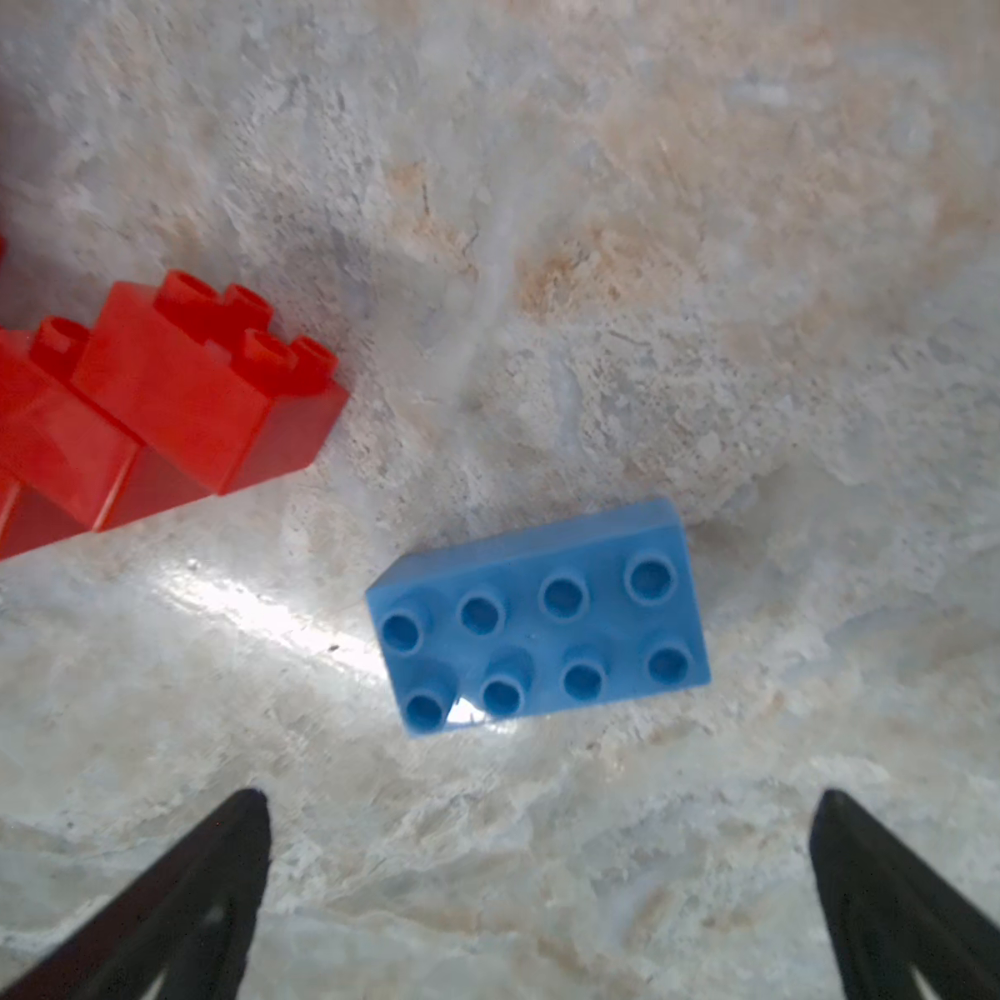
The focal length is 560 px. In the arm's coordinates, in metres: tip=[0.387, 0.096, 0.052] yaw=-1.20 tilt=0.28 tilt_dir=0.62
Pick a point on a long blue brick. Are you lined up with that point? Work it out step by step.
Long blue brick: pixel (538, 618)
Going straight down, the gripper lands at: (567, 694)
Offset right in the picture ≈ -0.005 m
Offset up in the picture ≈ 0.027 m
Picture right, in the arm's axes = (cos(yaw), sin(yaw)) = (cos(-1.20), sin(-1.20)) = (0.362, -0.932)
Picture up, in the arm's axes = (-sin(yaw), cos(yaw)) = (0.932, 0.362)
Move = offset right × picture right + offset up × picture up = -0.005 × (0.362, -0.932) + 0.027 × (0.932, 0.362) = (0.023, 0.014) m
New position = tip + move = (0.387, 0.096) + (0.023, 0.014) = (0.410, 0.110) m
Distance to move = √(0.023² + 0.014²) = 0.027 m
Lined up (within 0.02 m)? 0.027 ≥ 0.02, so no
